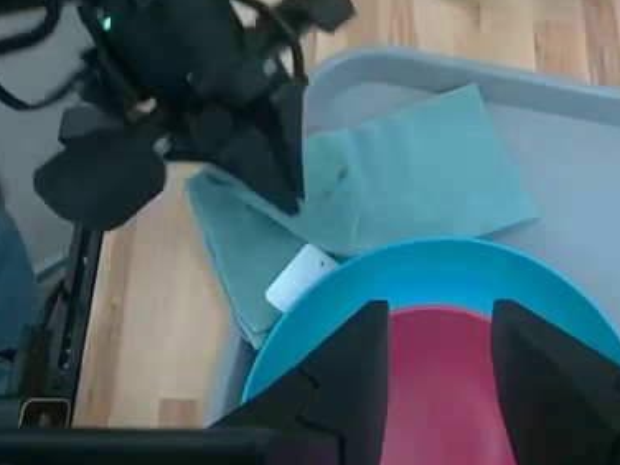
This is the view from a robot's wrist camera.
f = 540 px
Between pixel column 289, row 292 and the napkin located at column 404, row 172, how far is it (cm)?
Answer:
11.9 cm
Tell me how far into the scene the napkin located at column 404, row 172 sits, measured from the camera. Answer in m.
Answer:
0.384 m
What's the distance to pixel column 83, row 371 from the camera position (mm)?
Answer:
377 mm
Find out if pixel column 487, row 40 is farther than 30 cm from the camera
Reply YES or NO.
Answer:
YES
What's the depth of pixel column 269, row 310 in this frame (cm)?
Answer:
36.0 cm
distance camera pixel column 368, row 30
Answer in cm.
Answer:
43.4 cm
